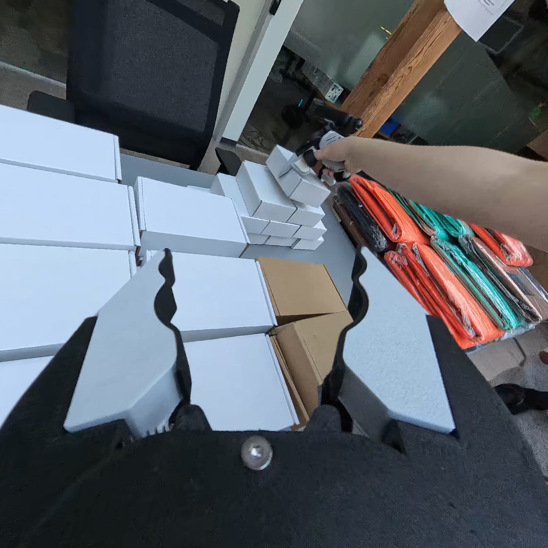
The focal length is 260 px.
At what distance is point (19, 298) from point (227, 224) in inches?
10.21

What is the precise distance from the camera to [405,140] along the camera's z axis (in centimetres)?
380.0

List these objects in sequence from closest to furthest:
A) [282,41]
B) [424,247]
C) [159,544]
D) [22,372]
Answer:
[159,544], [22,372], [424,247], [282,41]

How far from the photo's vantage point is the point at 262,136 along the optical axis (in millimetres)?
3208

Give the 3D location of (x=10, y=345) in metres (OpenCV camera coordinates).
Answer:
(-0.203, 0.054, 0.196)

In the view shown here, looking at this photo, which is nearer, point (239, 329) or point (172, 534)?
point (172, 534)

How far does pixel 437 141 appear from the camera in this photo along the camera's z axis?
148.13 inches

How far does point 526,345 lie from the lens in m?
3.643

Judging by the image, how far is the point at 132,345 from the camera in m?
0.076

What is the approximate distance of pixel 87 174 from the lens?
1.061ft

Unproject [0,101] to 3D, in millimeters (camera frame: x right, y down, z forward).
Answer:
(-1609, -1018, 1465)

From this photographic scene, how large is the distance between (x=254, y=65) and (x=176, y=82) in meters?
1.612

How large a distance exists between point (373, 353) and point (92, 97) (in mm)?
1105

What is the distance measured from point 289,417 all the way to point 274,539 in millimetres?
271

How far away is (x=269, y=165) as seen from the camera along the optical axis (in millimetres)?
661

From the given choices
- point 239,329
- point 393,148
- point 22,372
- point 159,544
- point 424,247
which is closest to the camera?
point 159,544

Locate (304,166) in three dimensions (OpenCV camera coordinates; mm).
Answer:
(65, -239, 579)

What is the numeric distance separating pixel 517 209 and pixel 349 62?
2880 mm

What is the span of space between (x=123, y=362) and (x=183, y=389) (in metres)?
0.018

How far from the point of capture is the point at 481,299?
2.868 ft

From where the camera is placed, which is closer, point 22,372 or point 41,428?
point 41,428

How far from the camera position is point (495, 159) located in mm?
328

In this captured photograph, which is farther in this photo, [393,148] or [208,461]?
[393,148]
